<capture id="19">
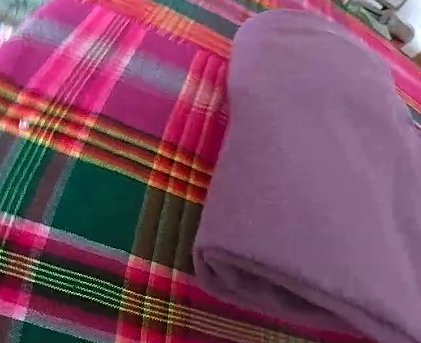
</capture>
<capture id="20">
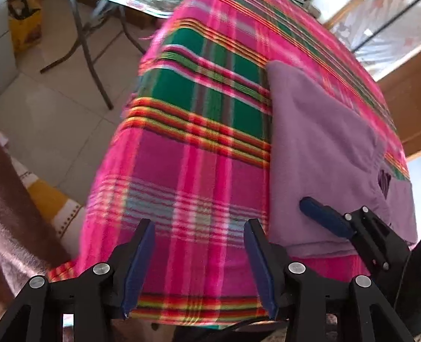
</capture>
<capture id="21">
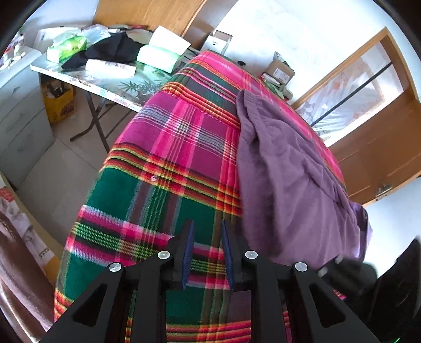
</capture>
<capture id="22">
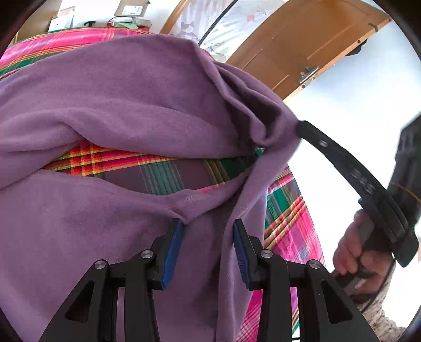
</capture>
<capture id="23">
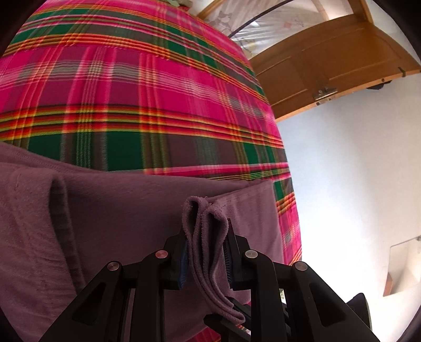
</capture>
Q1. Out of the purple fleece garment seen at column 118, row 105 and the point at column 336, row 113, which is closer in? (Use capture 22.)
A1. The purple fleece garment seen at column 118, row 105.

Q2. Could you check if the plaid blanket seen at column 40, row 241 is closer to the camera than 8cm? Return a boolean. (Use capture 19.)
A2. False

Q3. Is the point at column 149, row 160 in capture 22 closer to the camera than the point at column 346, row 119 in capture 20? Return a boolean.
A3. True

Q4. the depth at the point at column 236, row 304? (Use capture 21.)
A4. Approximately 12.5cm.

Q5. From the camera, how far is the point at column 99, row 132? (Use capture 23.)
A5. Approximately 11.2cm.

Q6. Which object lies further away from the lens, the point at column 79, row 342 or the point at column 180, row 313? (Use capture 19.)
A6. The point at column 180, row 313.

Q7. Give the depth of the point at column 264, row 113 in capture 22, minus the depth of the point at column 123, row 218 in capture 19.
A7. -4.3cm.

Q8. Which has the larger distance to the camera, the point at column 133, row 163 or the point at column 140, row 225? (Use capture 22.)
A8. The point at column 133, row 163.

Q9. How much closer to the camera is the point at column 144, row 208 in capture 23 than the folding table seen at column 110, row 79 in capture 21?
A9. 18.9cm.

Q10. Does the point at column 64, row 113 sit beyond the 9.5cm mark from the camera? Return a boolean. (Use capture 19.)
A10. True

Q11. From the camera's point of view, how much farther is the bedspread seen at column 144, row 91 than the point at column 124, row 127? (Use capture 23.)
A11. Approximately 2.0cm.

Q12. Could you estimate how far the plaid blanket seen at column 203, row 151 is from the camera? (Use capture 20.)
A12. Approximately 17.9cm.

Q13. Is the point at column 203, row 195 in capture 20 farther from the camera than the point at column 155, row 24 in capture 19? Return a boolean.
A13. False

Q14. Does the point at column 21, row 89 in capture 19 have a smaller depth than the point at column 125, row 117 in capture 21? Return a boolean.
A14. True

